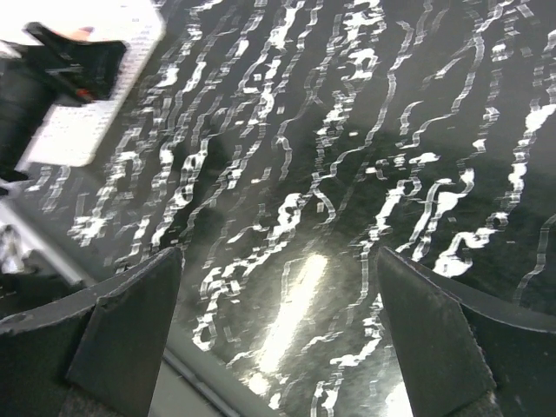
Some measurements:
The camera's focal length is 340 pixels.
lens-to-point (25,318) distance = 76 millimeters
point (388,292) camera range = 134 millimeters
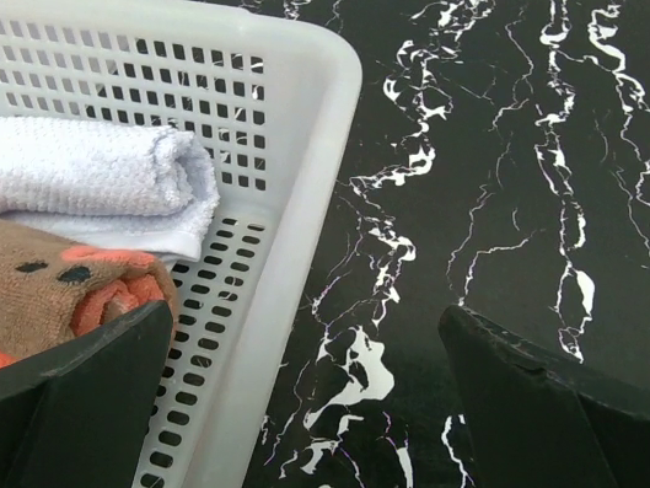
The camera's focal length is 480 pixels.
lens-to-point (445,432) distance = 219 millimeters
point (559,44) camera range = 394 millimeters
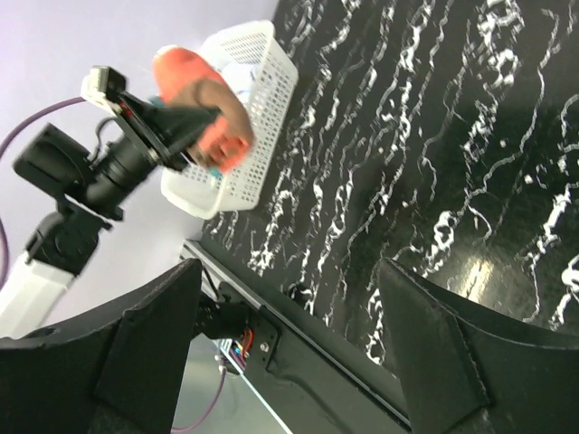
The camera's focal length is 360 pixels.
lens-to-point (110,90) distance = 427 millimeters
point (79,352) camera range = 64 millimeters
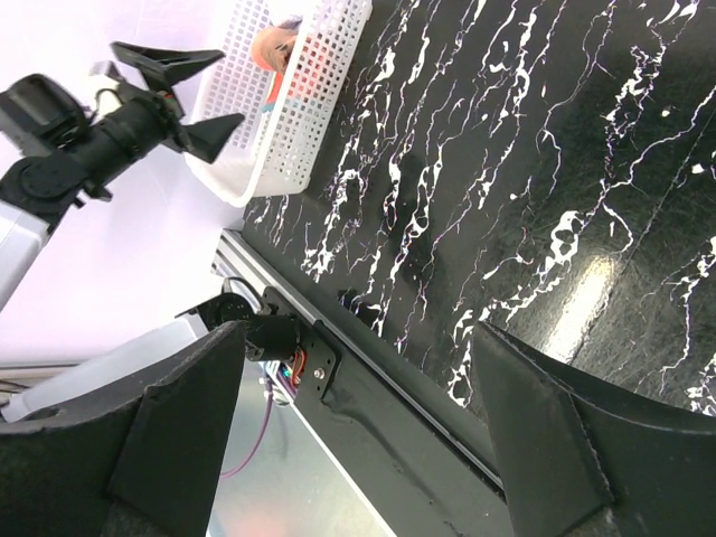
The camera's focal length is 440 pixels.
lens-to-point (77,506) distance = 63 millimeters
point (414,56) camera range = 505 millimeters
